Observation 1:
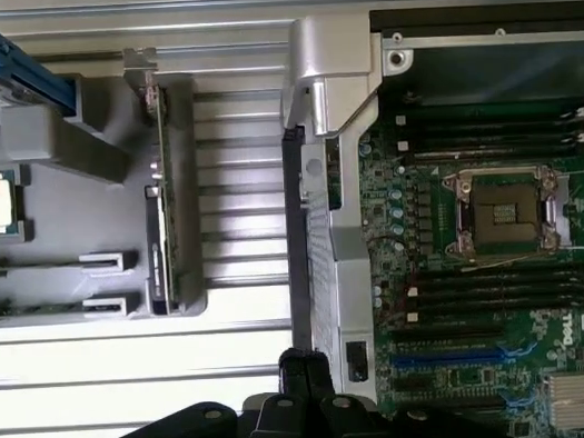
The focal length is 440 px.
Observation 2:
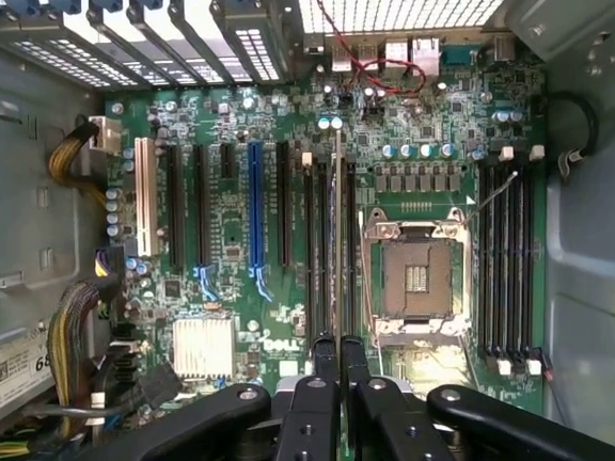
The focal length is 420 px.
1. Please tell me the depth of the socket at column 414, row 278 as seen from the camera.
12.0 inches
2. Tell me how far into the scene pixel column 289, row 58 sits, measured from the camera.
10.8 inches
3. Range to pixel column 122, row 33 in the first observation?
14.7 inches
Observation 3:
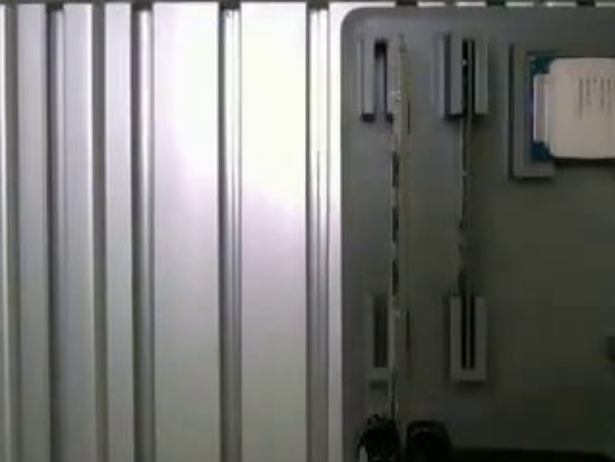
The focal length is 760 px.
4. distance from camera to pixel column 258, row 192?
13.4 inches
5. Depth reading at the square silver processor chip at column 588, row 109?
12.3 inches
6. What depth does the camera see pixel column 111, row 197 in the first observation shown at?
14.2 inches
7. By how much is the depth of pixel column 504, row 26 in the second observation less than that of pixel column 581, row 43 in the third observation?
2.5 inches
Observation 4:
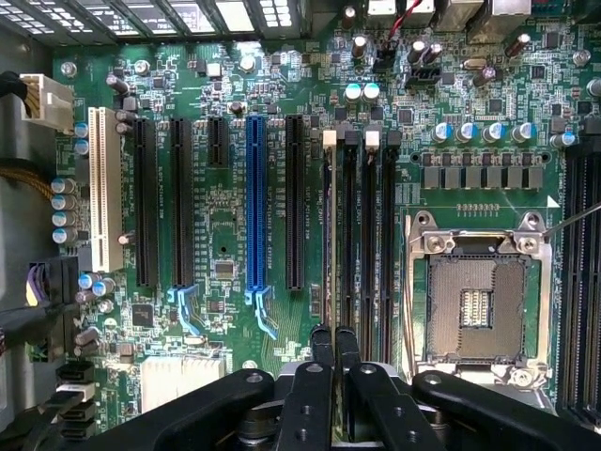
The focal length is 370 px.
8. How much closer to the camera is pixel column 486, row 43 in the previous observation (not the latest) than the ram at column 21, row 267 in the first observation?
1.8 inches
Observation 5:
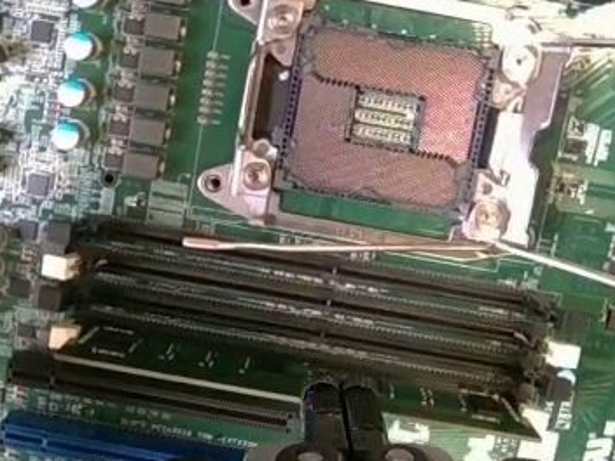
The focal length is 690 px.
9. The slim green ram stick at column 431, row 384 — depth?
8.5 inches
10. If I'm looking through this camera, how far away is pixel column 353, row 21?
7.9 inches
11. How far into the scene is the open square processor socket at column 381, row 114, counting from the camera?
8.0 inches
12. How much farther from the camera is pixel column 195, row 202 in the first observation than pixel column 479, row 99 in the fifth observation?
6.6 inches
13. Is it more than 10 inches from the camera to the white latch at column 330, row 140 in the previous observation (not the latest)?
No
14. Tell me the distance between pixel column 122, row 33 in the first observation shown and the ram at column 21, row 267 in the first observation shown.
8.5 inches
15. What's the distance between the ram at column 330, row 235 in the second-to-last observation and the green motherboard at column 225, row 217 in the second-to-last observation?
2.3 inches
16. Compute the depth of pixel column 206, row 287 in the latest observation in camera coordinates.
8.3 inches
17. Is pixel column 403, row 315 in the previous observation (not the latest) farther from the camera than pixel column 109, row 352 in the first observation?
No
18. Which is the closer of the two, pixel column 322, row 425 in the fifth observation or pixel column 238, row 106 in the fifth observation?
Pixel column 322, row 425 in the fifth observation
